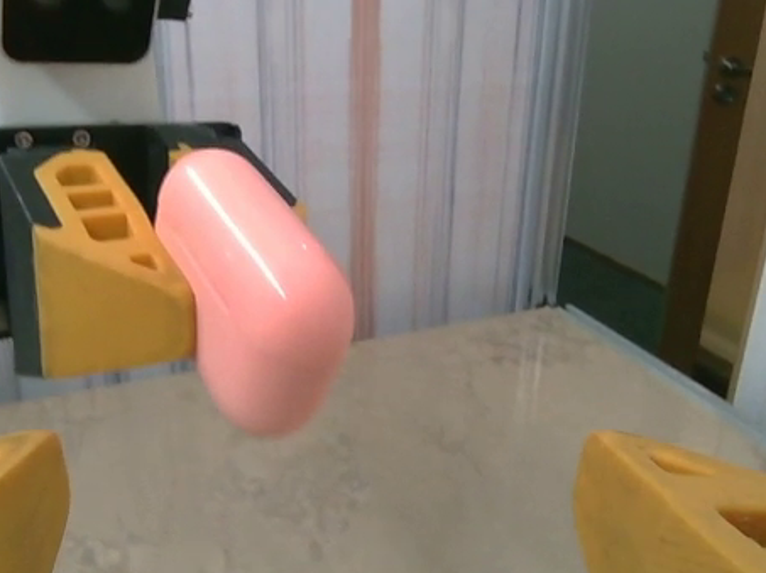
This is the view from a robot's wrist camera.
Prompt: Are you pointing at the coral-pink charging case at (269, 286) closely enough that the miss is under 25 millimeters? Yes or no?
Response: yes

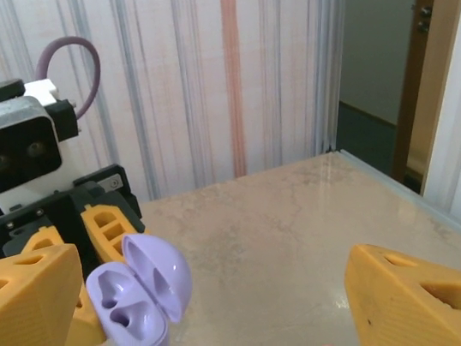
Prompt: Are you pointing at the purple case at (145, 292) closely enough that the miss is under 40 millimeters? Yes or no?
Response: no

